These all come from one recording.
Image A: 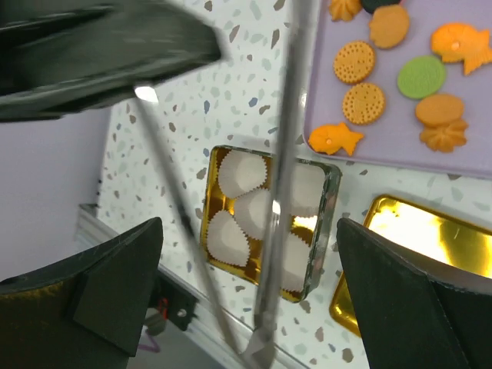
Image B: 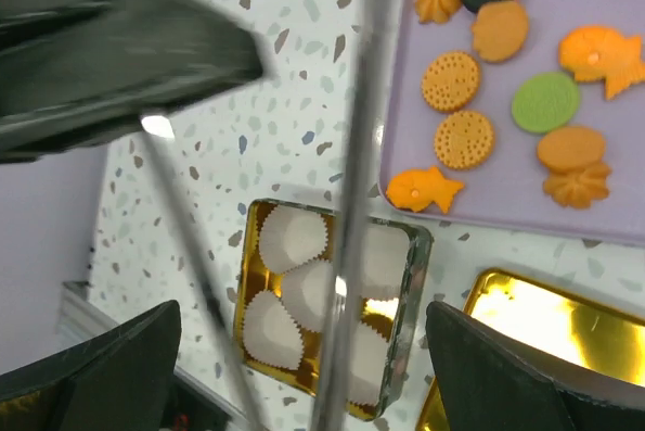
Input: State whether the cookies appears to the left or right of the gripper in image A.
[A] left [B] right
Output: [B]
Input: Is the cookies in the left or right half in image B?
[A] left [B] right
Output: [B]
